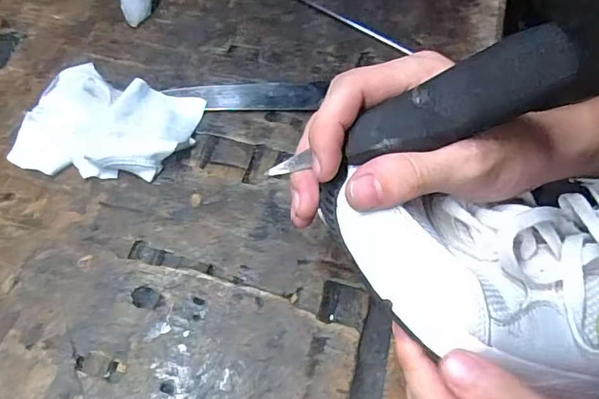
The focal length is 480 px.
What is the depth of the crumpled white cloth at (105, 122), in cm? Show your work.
Edge pixels: (21, 121), (200, 121)
Actual size ≈ 14.1 cm
Apparent size = 200 − 21 = 179 px
Depth = focal length × actual size / apparent size = 480 × 14.1 / 179 = 37.8 cm
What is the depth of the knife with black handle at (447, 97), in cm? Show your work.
Edge pixels: (349, 161), (576, 44)
Actual size ≈ 11.3 cm
Apparent size = √((576 − 349)² + (161 − 44)²) = 255 px
Depth = focal length × actual size / apparent size = 480 × 11.3 / 255 = 21.3 cm
